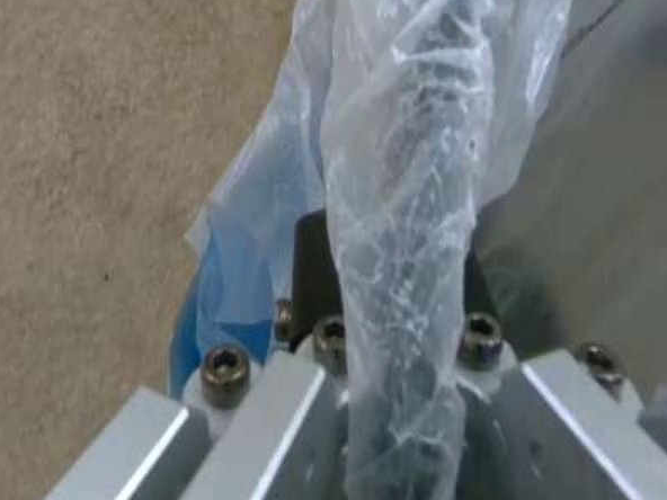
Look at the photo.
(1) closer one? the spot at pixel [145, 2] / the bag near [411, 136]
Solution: bag near [411, 136]
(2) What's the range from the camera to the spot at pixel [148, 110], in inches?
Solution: 17.2
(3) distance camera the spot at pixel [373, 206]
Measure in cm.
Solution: 10.1
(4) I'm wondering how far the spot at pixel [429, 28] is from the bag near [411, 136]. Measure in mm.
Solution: 15
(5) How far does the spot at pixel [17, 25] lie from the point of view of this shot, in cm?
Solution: 43.3
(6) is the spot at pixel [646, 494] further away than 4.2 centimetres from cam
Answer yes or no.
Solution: yes
